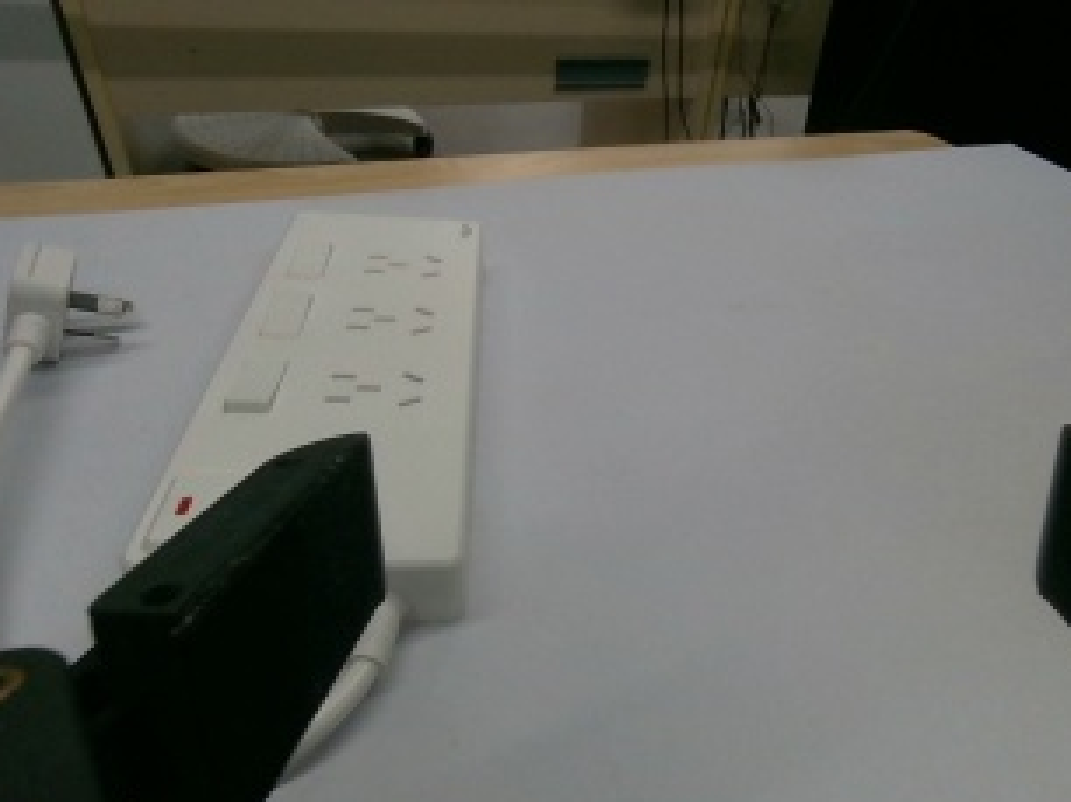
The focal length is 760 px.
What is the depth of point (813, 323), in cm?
38.3
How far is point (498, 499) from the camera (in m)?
0.26
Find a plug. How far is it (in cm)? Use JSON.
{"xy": [43, 295], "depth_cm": 26.6}
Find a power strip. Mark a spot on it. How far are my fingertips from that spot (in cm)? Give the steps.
Where the fingertips would meet: pixel (695, 471), depth ~ 11.4 cm
Power strip: pixel (348, 358), depth ~ 27.0 cm
Forward = object depth - fingertip depth = 27.0 - 11.4 = 15.6 cm
Right of the fingertips ~ -11.0 cm
Down from the fingertips ~ -2.9 cm
Straight-line distance = sqrt(forward**2 + right**2 + down**2) = sqrt(15.6**2 + (-11.0)**2 + (-2.9)**2) = 19.3 cm
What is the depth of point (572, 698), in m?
0.20
